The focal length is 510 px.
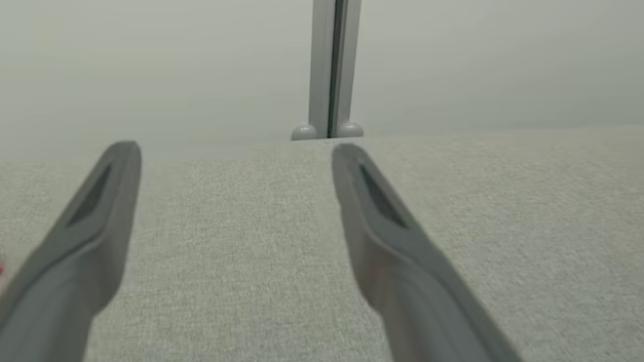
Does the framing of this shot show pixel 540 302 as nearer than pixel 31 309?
No

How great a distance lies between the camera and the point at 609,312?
0.956 ft

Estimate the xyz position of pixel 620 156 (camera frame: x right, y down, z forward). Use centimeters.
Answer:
(24.9, -2.2, 45.6)

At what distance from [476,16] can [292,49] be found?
0.26 meters

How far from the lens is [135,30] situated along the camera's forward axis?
63.0 centimetres

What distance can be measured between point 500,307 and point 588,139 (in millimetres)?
265

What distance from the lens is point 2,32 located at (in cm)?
59.6

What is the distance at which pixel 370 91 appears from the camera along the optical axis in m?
0.75

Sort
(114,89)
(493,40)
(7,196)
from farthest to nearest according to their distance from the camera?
(493,40) → (114,89) → (7,196)

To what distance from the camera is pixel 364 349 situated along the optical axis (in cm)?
26.1

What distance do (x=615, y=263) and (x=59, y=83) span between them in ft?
2.13

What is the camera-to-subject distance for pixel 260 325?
0.27 meters

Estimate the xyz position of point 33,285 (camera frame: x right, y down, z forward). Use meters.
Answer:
(-0.039, 0.014, 0.065)

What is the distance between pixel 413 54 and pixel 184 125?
0.35 meters

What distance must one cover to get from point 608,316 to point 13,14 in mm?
684

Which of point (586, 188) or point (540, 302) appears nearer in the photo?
point (540, 302)

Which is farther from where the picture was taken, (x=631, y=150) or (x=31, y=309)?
(x=631, y=150)

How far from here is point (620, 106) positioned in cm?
83.9

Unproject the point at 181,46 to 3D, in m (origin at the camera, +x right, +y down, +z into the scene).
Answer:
(-0.191, -0.183, 0.655)

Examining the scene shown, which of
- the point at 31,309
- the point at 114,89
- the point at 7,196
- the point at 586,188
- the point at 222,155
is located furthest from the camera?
the point at 114,89

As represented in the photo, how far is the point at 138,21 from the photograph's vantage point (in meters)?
0.62

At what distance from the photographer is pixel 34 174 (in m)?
0.40

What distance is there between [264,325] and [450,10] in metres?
0.57
